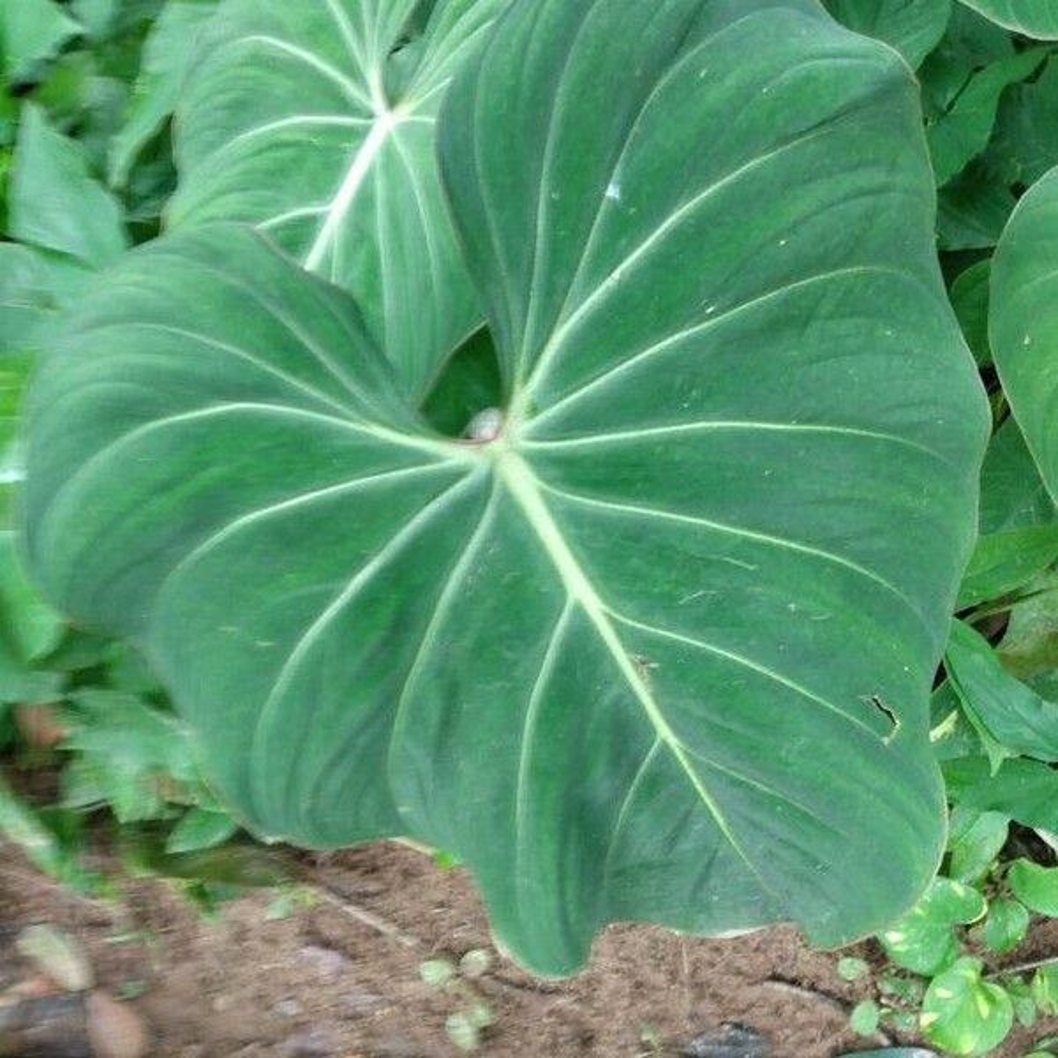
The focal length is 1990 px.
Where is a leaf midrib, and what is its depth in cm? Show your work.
Position in the image: (602, 625)
Edges: (499, 452), (764, 886)
Size in the image = √((764 - 499)² + (886 - 452)²) = 509 px
True size ≈ 22.5 cm
Depth = focal length × true size / size in the image = 1990 × 22.5 / 509 = 88.0 cm
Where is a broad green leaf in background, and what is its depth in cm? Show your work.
Position in the image: (60, 196)
Edges: (23, 106), (101, 265)
Size in the image = √((101 - 23)² + (265 - 106)²) = 177 px
True size ≈ 9.7 cm
Depth = focal length × true size / size in the image = 1990 × 9.7 / 177 = 109.1 cm
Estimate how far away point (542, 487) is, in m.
0.885
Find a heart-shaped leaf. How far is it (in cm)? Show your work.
Position in the image: (933, 928)
Edges: (896, 963), (972, 889)
Size in the image = √((972 - 896)² + (963 - 889)²) = 106 px
True size ≈ 6.7 cm
Depth = focal length × true size / size in the image = 1990 × 6.7 / 106 = 125.8 cm
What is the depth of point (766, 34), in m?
0.854
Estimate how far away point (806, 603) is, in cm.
88.0
